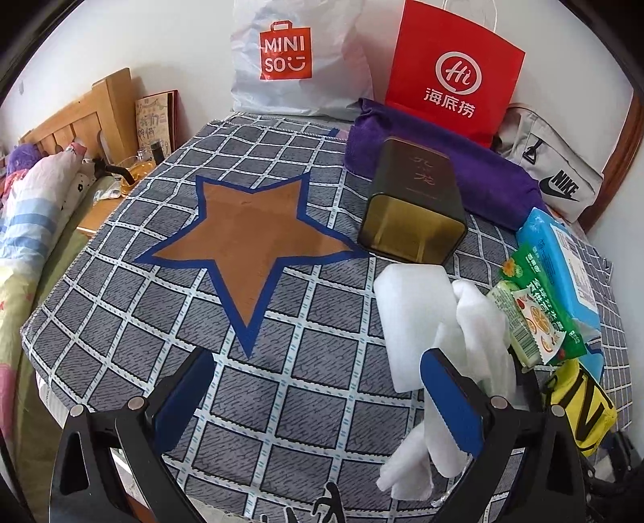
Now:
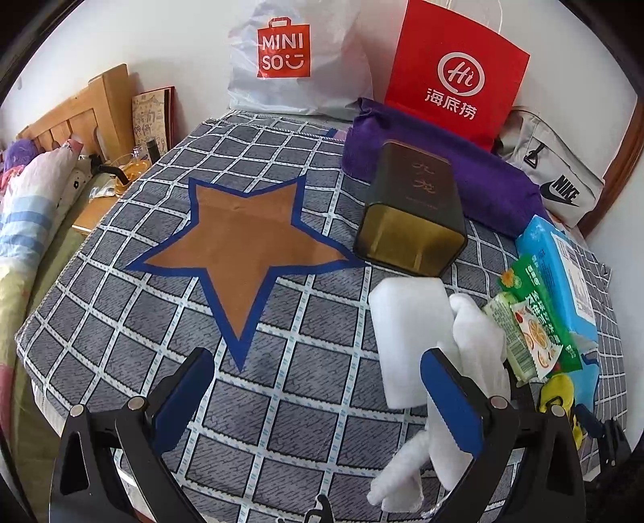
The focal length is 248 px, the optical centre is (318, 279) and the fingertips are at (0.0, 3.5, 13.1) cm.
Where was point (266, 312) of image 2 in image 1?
[274, 300]
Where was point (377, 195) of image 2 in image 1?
[379, 186]
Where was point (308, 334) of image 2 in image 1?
[315, 320]
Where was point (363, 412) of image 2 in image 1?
[370, 398]
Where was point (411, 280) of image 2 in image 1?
[414, 267]
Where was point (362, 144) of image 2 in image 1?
[364, 142]
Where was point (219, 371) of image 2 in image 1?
[227, 359]
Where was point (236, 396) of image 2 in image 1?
[244, 382]
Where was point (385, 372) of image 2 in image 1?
[391, 357]
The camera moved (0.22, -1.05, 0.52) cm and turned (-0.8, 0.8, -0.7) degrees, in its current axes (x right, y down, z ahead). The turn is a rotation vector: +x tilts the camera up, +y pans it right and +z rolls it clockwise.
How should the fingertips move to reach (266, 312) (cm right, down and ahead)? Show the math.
Same point in image 1: (274, 300)
Lens distortion: small
Corrected for the turn = (274, 300) rotated by (0.8, -0.8, 0.7) degrees = (270, 296)
Parallax in y = 296 - 312 = -16 px
Pixels from centre = 296 - 279 = 17 px
Depth = (focal length · move down - pixels from centre · move ahead) / parallax = (248 · (-1.05) - 17 · 0.52) / (-16) = (-260.4 - 8.84) / (-16) = -269.24 / (-16) = 16.8 cm
Right of the camera = (x - centre x) · depth / focal length = (266 - 318) · 16.8 / 248 = -3.5 cm
Down from the camera = (y - centre y) · depth / focal length = (312 - 279) · 16.8 / 248 = 2.2 cm
From the fingertips = (right, down, depth) - fingertips = (-3.5, 2.2, 16.8) - (0.0, 3.5, 13.1) = (-3.5, -1.3, 3.7) cm
Between the fingers? no
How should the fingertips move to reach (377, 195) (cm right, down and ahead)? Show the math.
Same point in image 1: (379, 186)
Lens distortion: too large to triangulate
Depth ≈ 16.2 cm
Right of the camera ≈ 4.1 cm
Down from the camera ≈ -5.9 cm
From the fingertips = (right, down, depth) - fingertips = (4.1, -5.9, 16.2) - (0.0, 3.5, 13.1) = (4.1, -9.4, 3.1) cm
Between the fingers? no
